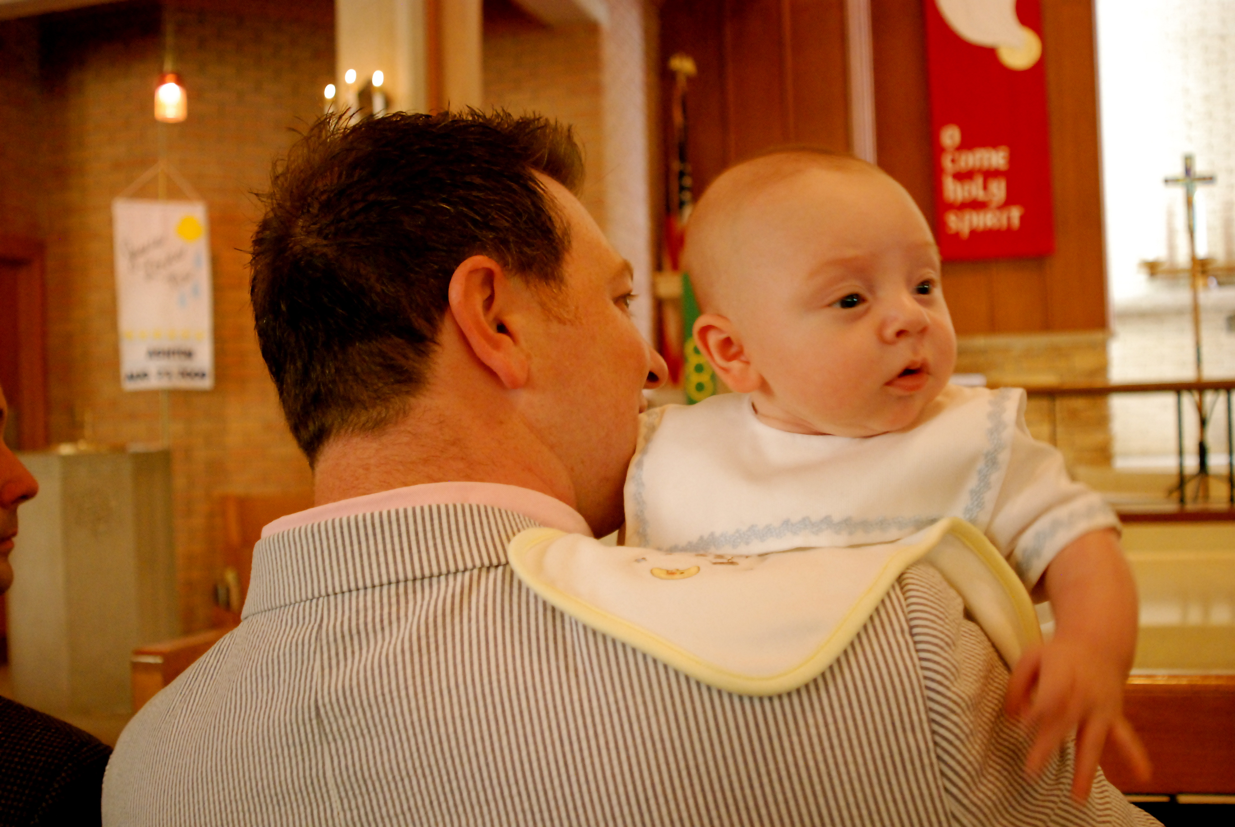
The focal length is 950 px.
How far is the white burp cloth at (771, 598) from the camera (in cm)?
65.1
